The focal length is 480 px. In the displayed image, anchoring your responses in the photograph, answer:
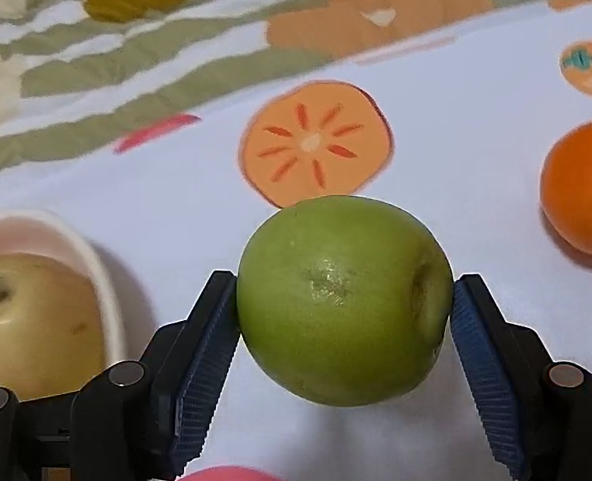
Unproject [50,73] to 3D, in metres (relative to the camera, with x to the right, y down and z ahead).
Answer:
(-0.401, -0.248, 0.659)

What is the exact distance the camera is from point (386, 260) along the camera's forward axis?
0.100 m

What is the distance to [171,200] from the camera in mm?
257

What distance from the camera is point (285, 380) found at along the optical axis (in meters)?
0.106

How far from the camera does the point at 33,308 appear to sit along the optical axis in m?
0.172

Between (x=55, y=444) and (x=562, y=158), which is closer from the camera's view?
(x=55, y=444)

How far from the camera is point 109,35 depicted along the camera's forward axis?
0.692m

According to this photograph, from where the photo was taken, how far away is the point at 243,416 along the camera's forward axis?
19.2 cm

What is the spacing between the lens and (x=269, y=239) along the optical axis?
108 mm

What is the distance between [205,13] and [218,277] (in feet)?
2.105

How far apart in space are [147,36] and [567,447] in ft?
2.412

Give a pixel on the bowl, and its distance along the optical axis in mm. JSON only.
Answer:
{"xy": [96, 265], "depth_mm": 207}

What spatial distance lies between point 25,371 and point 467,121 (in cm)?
24.0

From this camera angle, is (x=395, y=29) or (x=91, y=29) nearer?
(x=395, y=29)

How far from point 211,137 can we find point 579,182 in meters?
0.198

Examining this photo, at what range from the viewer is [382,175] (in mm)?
229

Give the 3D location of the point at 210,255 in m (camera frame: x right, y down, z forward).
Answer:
(-0.042, 0.008, 0.233)

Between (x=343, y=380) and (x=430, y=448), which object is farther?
(x=430, y=448)
